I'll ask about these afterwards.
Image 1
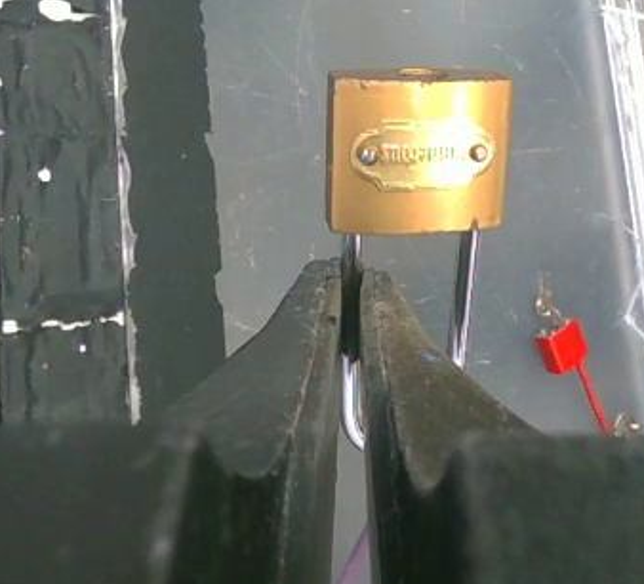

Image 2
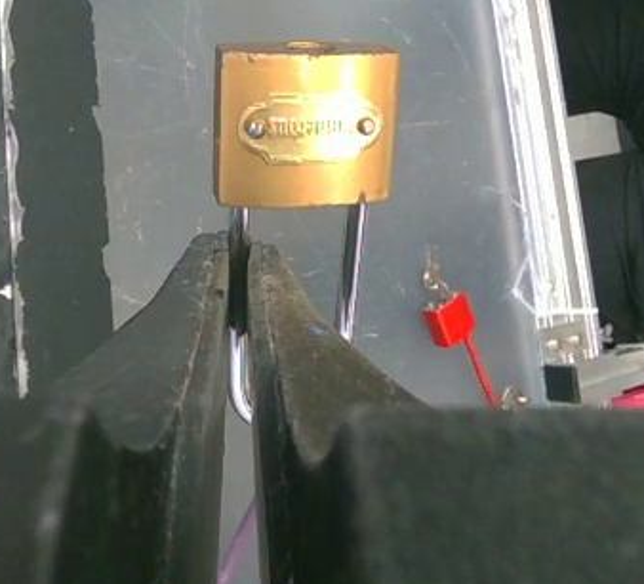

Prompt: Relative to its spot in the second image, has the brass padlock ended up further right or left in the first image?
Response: right

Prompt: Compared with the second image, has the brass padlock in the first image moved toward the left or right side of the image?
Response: right

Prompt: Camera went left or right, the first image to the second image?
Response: right

